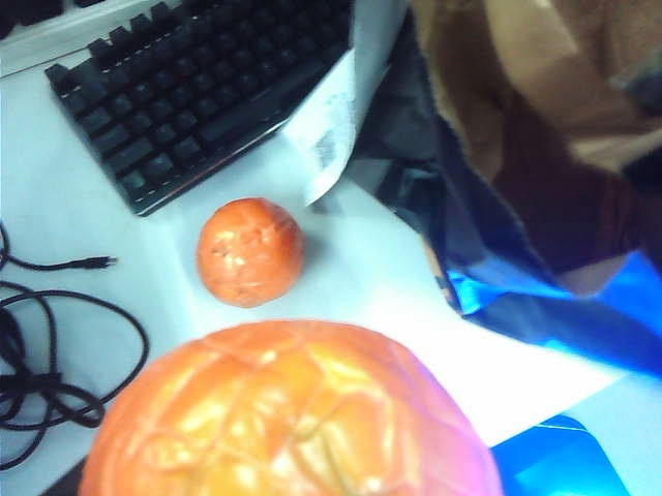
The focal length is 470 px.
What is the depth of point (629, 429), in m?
0.353
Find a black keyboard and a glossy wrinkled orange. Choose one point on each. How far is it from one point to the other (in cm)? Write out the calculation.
Black keyboard: at (187, 88), depth ~ 37.5 cm
Glossy wrinkled orange: at (251, 242), depth ~ 31.0 cm
Offset across the image ~ 13.9 cm
Depth offset = 37.5 - 31.0 = 6.5 cm
Straight-line distance = sqrt(offset across the image**2 + depth offset**2) = sqrt(13.9**2 + 6.5**2) = 15.3 cm
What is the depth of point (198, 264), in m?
0.324
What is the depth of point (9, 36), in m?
0.390
